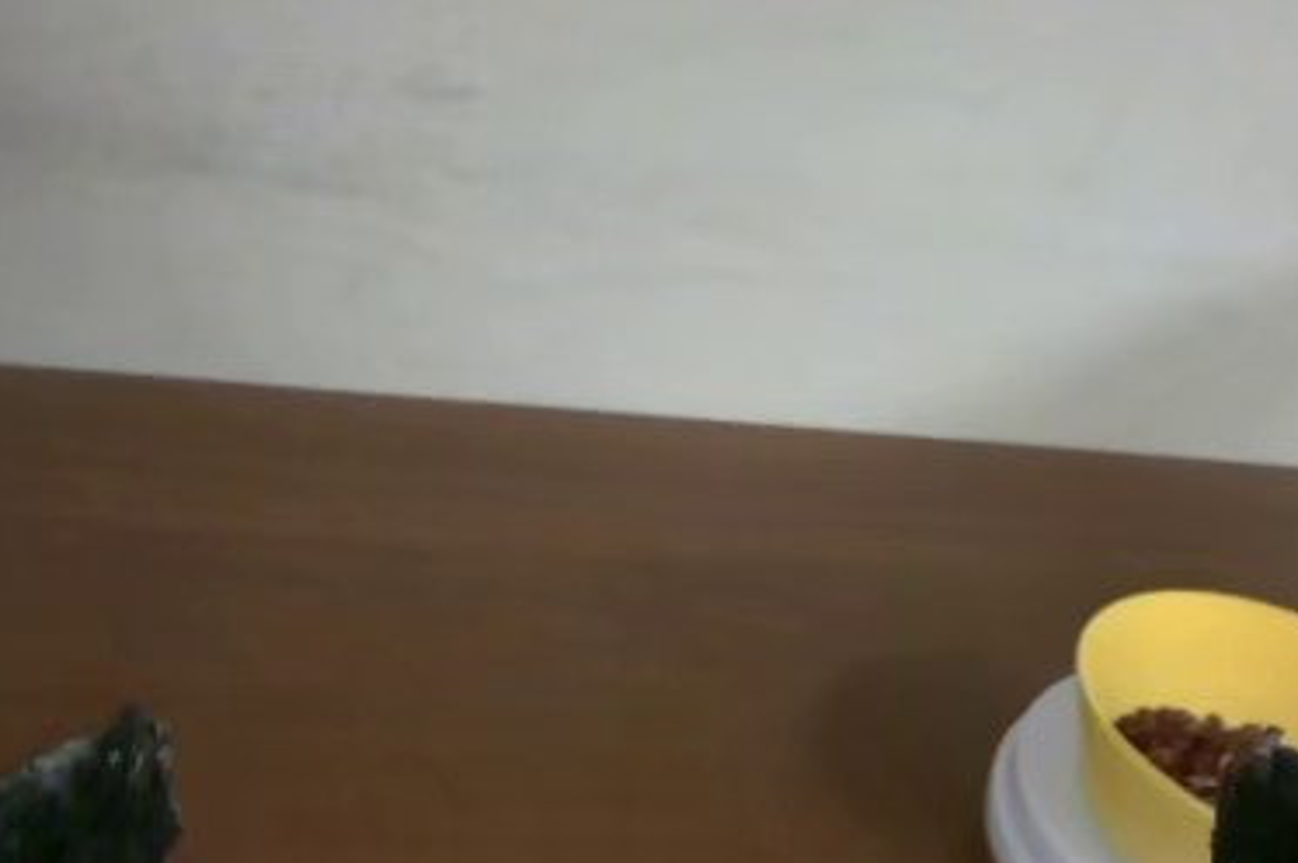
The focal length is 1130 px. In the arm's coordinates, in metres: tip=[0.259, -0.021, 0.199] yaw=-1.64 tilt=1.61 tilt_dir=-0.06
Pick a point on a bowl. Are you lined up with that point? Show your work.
Bowl: pixel (1191, 652)
Where the gripper would land if it went straight down: below the picture
Error right in the picture ≈ 0.184 m
Error up in the picture ≈ 0.246 m
Picture right, in the arm's axes = (cos(yaw), sin(yaw)) = (cos(-1.64), sin(-1.64)) = (-0.069, -0.998)
Picture up, in the arm's axes = (-sin(yaw), cos(yaw)) = (0.998, -0.069)
Move = error right × picture right + error up × picture up = 0.184 × (-0.069, -0.998) + 0.246 × (0.998, -0.069) = (0.233, -0.201) m
Target = tip + move = (0.259, -0.021) + (0.233, -0.201) = (0.492, -0.222) m
Distance to move = √(0.233² + (-0.201)²) = 0.308 m
Lined up (within 0.02 m)? 0.308 ≥ 0.02, so no
